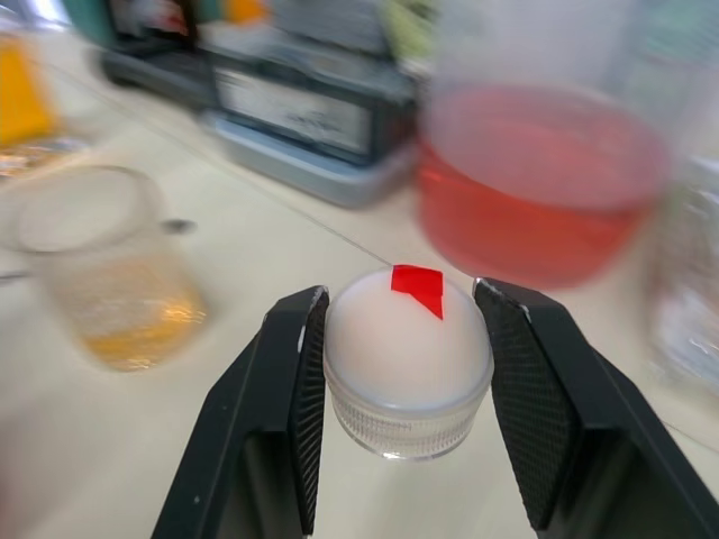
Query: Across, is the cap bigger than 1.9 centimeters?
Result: Yes
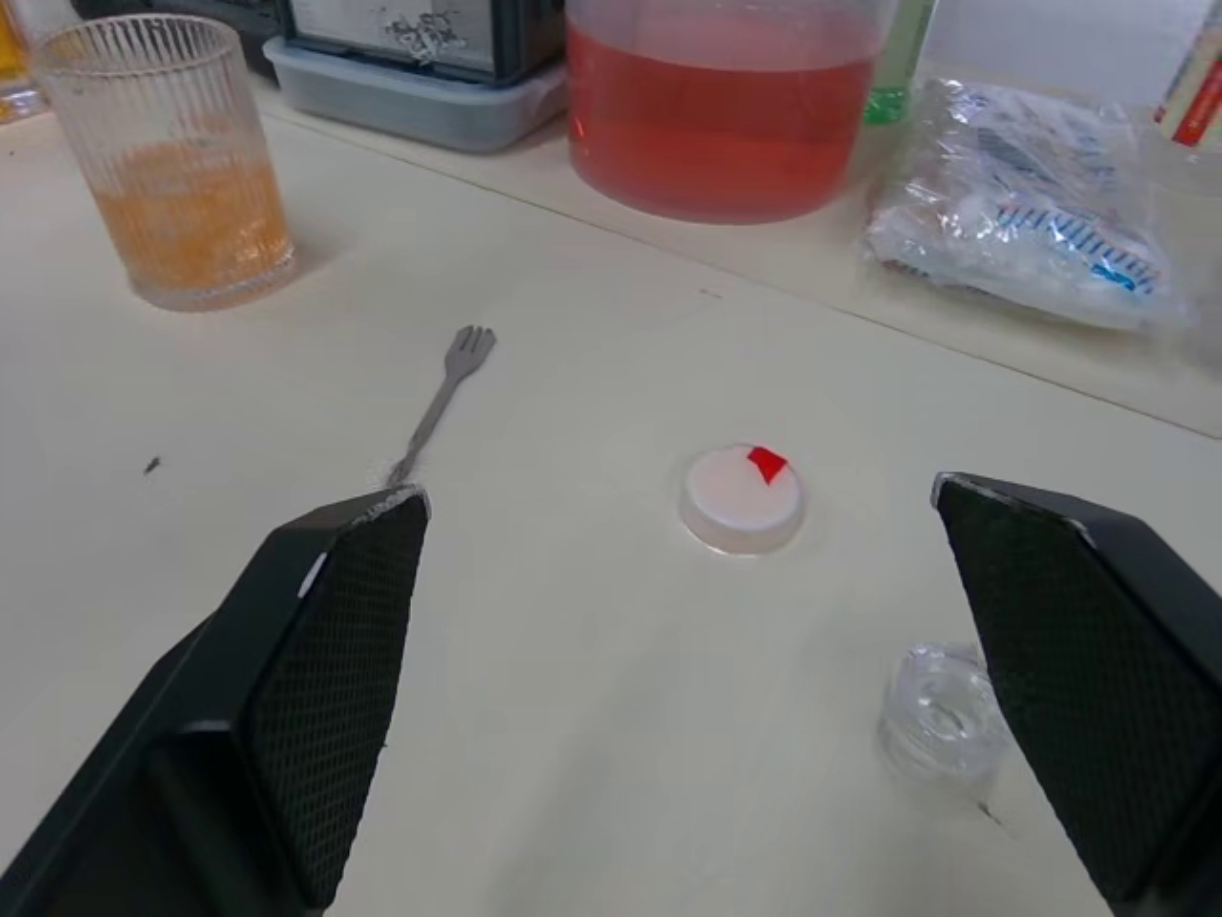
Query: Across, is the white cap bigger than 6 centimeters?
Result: No
